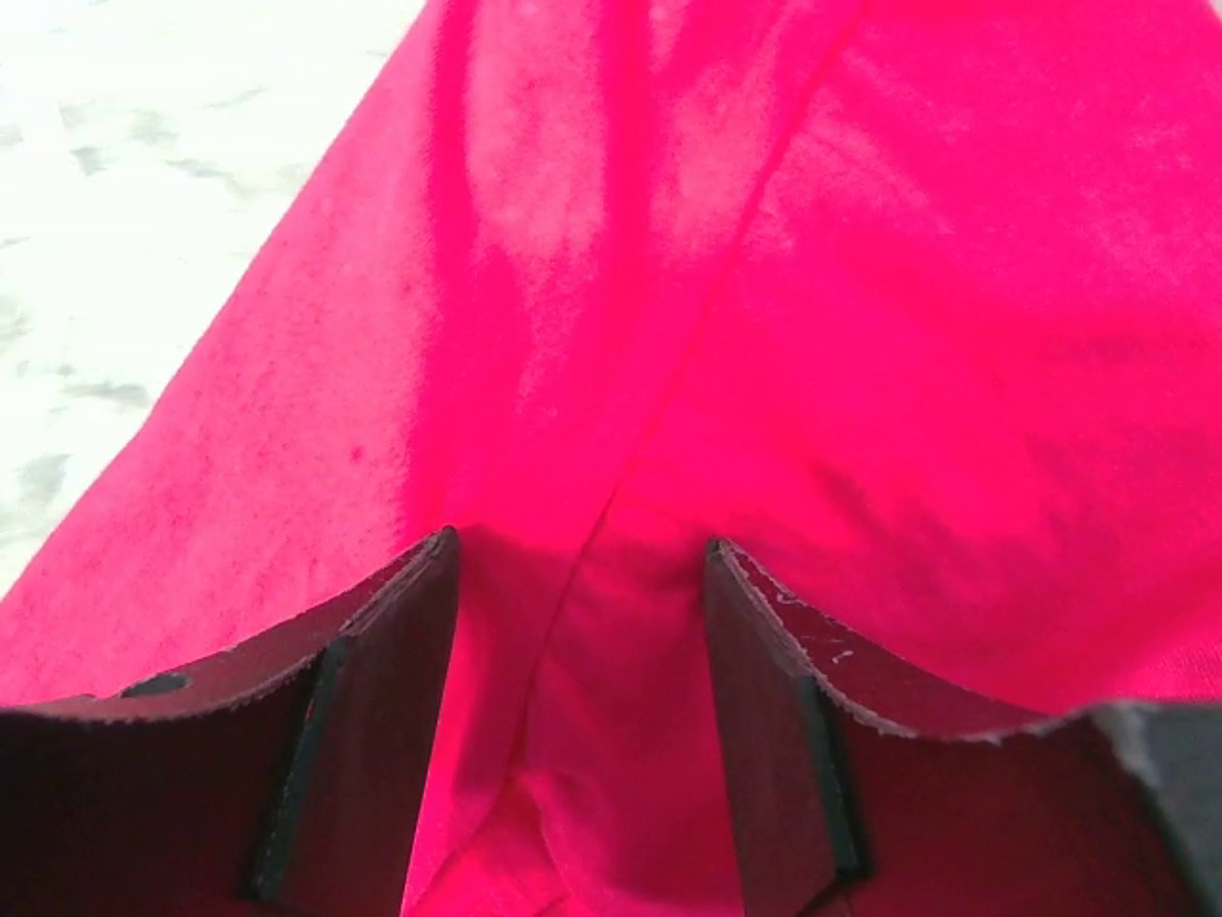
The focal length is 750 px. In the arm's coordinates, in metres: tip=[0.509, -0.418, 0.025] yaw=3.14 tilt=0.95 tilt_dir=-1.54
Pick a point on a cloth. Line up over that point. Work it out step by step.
Cloth: at (833, 285)
Going straight down, the gripper lands at: (578, 552)
Error right in the image ≈ 0.049 m
Error up in the image ≈ 0.051 m
Image right, in the arm's axes = (cos(yaw), sin(yaw)) = (cos(3.14), sin(3.14)) = (-1.000, 0.002)
Image up, in the arm's axes = (-sin(yaw), cos(yaw)) = (-0.002, -1.000)
Move = error right * image right + error up * image up = 0.049 * (-1.000, 0.002) + 0.051 * (-0.002, -1.000) = (-0.049, -0.051) m
Target = tip + move = (0.509, -0.418) + (-0.049, -0.051) = (0.460, -0.469) m
Distance to move = sqrt((-0.049)^2 + (-0.051)^2) = 0.071 m
Lined up already (within 0.02 m)? 0.071 >= 0.02, so no
